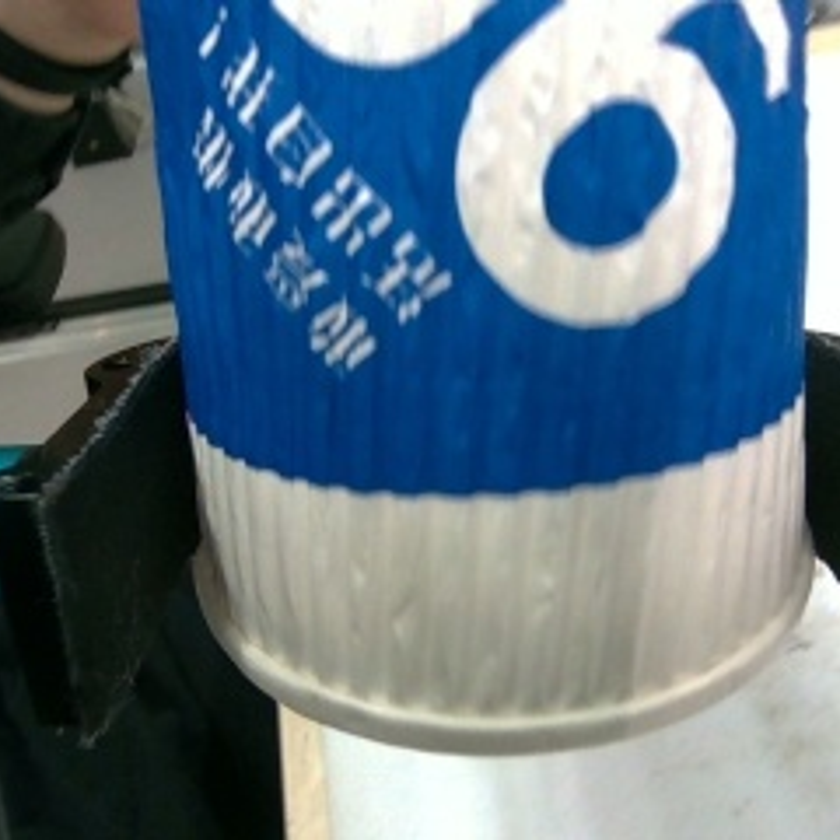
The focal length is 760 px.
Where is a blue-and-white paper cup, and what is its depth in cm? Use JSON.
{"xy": [481, 351], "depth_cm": 6.7}
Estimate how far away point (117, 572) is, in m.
0.08
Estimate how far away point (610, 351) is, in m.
0.07
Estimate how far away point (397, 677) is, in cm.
7.8
